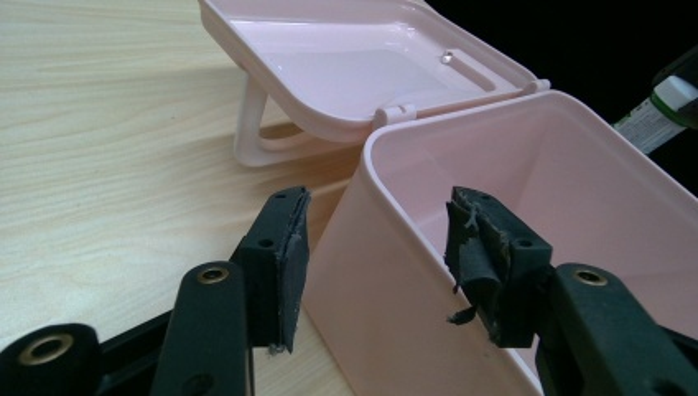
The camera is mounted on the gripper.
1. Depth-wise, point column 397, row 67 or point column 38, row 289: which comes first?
point column 38, row 289
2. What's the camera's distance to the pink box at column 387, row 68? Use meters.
0.284 m
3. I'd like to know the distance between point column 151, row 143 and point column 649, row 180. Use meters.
0.348 m
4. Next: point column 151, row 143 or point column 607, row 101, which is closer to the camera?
point column 151, row 143
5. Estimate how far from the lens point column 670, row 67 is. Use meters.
0.277 m
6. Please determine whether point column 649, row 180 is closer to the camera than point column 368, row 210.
no
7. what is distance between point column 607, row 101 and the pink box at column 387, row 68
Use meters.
0.456 m
